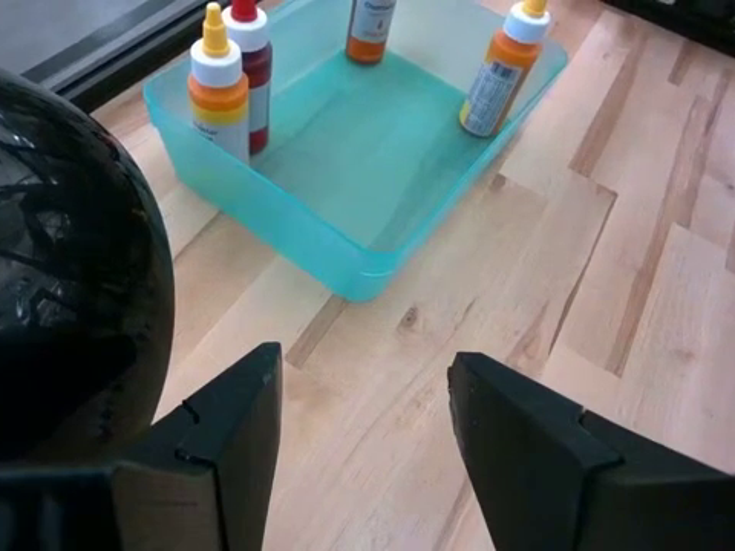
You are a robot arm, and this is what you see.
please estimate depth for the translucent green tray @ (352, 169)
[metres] 0.365 m.
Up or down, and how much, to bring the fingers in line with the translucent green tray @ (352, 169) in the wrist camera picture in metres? Up by 0.008 m.
